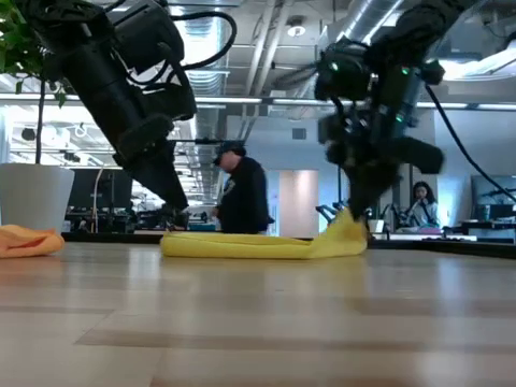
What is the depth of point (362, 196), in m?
0.451
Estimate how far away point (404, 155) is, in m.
0.369
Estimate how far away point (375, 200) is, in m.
0.453
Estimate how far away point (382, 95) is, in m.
0.444
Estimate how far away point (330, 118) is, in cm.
43.3
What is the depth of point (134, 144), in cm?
31.8
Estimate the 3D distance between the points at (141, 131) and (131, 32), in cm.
13.3
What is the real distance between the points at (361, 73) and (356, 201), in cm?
16.5
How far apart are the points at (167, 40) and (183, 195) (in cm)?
17.3
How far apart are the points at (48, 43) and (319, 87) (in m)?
0.345
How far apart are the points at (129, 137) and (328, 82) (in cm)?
29.7
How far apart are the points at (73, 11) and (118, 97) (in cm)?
9.9
